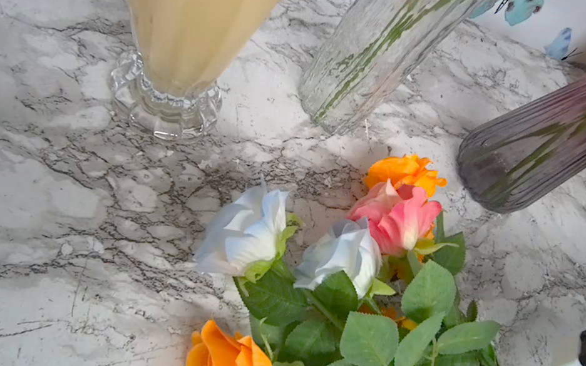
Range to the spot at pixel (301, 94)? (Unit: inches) approx. 16.5 in
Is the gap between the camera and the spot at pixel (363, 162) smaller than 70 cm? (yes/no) yes
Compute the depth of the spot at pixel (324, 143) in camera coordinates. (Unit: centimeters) approx. 41.4 cm
